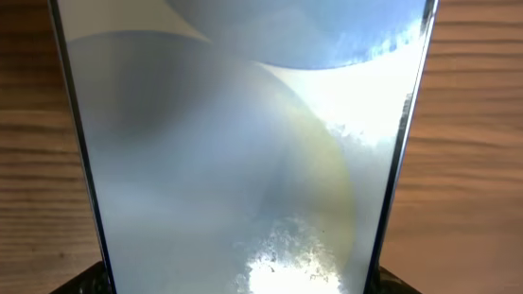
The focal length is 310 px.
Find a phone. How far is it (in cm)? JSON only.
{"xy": [242, 97], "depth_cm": 6.4}
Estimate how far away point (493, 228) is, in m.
0.234
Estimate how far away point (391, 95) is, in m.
0.065
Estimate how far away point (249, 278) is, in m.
0.082
